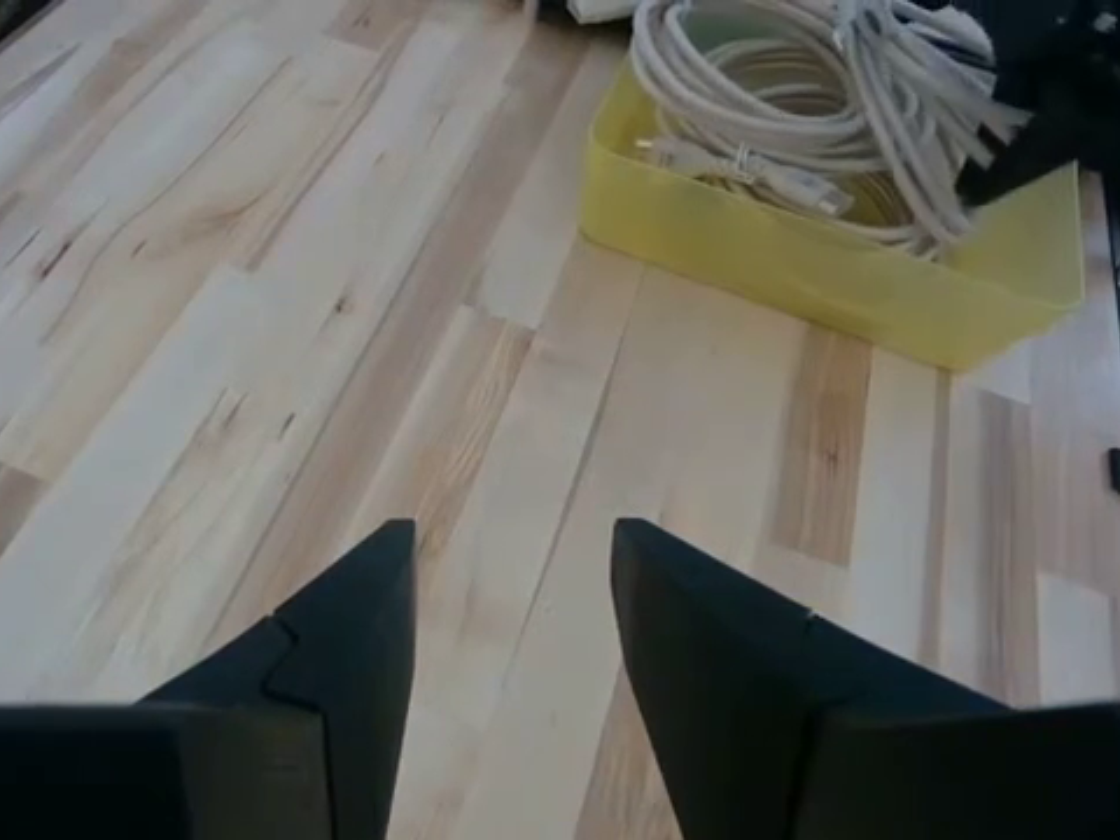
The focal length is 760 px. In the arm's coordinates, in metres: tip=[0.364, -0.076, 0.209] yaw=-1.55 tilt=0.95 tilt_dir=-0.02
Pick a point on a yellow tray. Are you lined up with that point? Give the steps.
Yellow tray: pixel (864, 271)
Where the gripper would land if lowered straight down: (445, 799)
Gap right in the picture ≈ 0.215 m
Gap up in the picture ≈ 0.243 m
Picture right, in the arm's axes = (cos(yaw), sin(yaw)) = (cos(-1.55), sin(-1.55)) = (0.021, -1.000)
Picture up, in the arm's axes = (-sin(yaw), cos(yaw)) = (1.000, 0.021)
Move = gap right × picture right + gap up × picture up = 0.215 × (0.021, -1.000) + 0.243 × (1.000, 0.021) = (0.248, -0.210) m
Goal = tip + move = (0.364, -0.076) + (0.248, -0.210) = (0.612, -0.286) m
Distance to move = √(0.248² + (-0.210)²) = 0.325 m
Lined up (within 0.02 m)? 0.325 ≥ 0.02, so no
